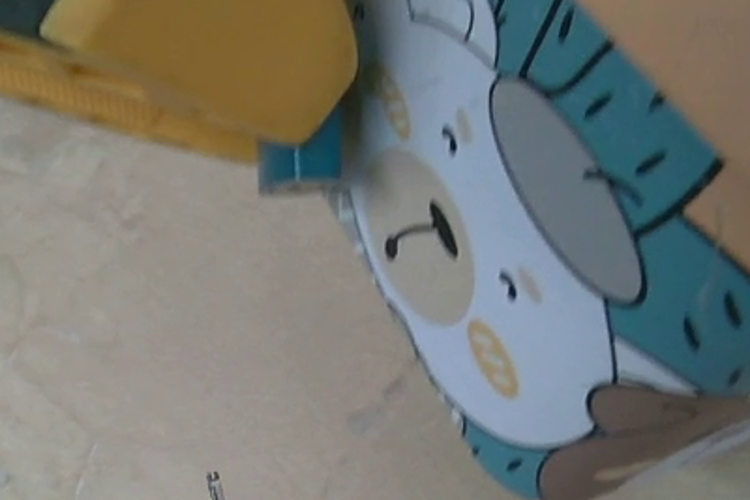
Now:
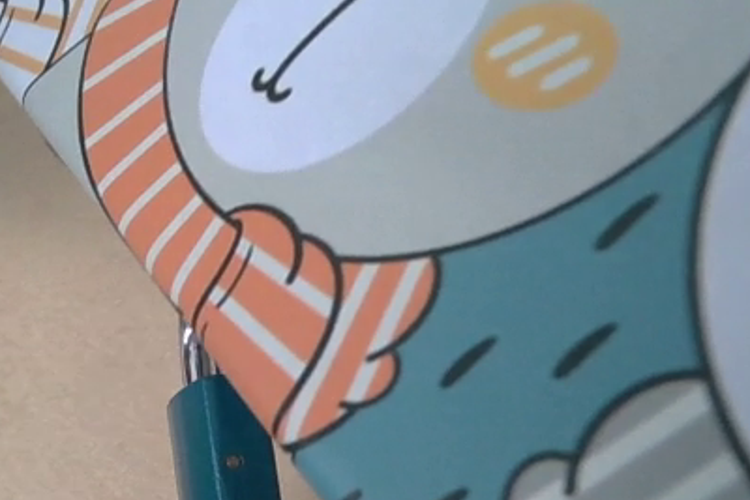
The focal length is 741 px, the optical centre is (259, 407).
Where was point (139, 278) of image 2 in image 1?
hidden
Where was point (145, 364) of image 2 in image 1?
[281, 211]
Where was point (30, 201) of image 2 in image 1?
hidden
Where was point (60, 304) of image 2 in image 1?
[204, 160]
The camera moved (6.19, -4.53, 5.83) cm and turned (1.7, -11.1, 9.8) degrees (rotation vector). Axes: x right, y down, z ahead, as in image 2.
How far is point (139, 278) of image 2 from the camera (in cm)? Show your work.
In image 1: hidden, so can't triangulate
Depth by eye ≈ 16.1 cm
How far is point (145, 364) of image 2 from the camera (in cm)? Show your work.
In image 1: (281, 211)
Lens distortion: small
With the camera's turn undone = (281, 211) rotated by (-1.7, 11.1, -9.8) degrees = (393, 217)
Disparity in x = 393 − 145 = 248 px
Pixels from centre = 393 − 259 = 134 px
Depth = (focal length × move right − pixels from centre × move ahead) / disparity = (741 × 6.19 − 134 × 5.83) / 248 = (4586.79 − 781.22) / 248 = 3805.57 / 248 = 15.3 cm
